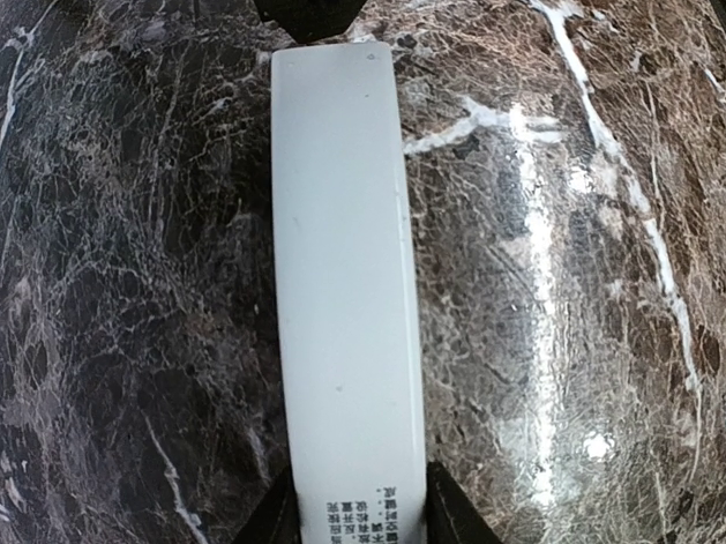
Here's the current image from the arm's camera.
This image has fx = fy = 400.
Of the remote control located at (342,282) and the spot at (117,372), nearest the camera position is the remote control located at (342,282).
Given the spot at (461,31) and the spot at (338,442), the farther one from the lens is the spot at (461,31).
The estimated depth of the spot at (597,82) from the camera is 4 inches.
